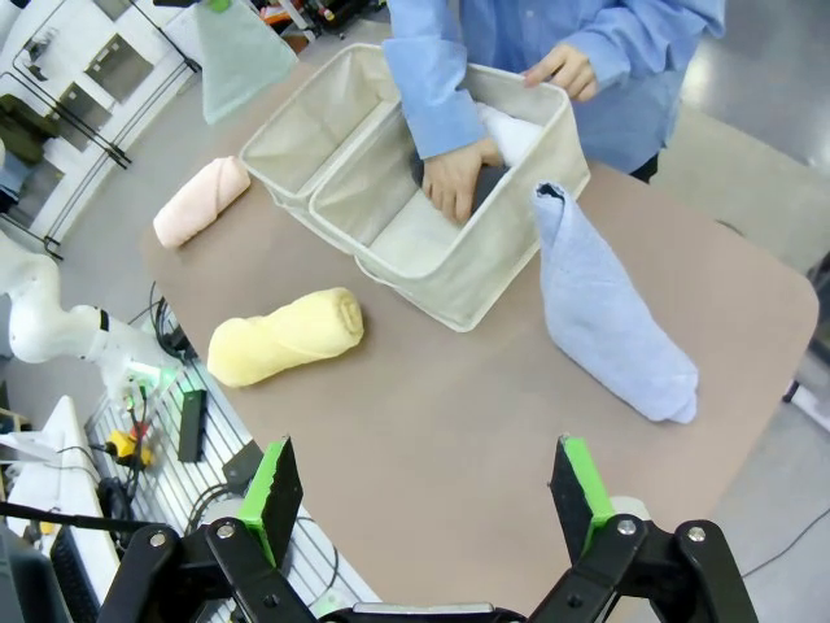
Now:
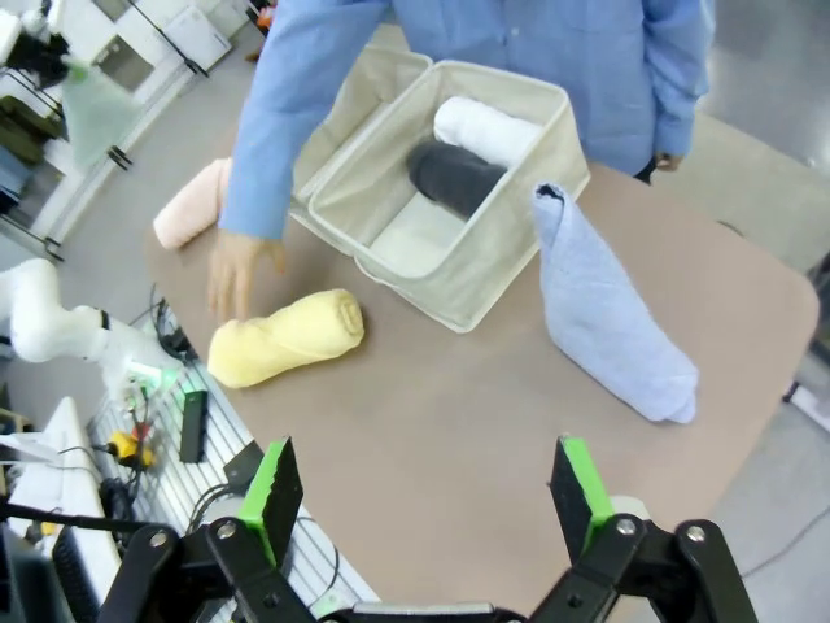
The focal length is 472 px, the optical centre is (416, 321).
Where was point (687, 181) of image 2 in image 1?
[687, 179]
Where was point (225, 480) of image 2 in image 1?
[223, 480]
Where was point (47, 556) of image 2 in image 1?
[45, 555]
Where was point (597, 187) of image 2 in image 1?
[597, 187]
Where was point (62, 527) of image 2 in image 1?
[61, 527]
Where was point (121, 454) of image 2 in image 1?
[119, 454]
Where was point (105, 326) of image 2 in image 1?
[104, 325]
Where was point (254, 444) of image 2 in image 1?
[253, 444]
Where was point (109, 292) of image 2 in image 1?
[107, 291]
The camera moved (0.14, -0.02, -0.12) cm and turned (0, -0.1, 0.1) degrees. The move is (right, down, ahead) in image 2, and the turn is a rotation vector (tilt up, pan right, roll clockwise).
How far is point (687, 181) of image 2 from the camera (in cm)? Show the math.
Same point in image 1: (687, 179)
Lens distortion: too large to triangulate
Estimated depth: about 145.9 cm
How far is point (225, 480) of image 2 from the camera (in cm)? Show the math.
Same point in image 1: (223, 480)
Lens distortion: too large to triangulate
Estimated depth: about 80.3 cm
